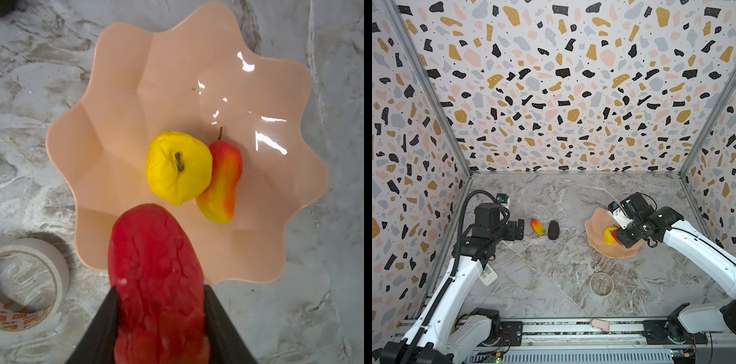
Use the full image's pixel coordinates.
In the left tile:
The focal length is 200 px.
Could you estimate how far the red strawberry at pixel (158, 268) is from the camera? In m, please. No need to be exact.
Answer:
It's roughly 0.08 m from the lens.
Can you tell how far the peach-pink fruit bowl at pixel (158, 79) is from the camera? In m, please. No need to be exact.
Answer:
Around 0.21 m.
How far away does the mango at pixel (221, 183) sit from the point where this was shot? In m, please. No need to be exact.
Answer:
Depth: 0.21 m.
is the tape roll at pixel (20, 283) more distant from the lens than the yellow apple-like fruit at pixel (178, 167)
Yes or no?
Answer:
yes
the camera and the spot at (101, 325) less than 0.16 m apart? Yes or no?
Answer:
yes
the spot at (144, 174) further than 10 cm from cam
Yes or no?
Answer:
yes
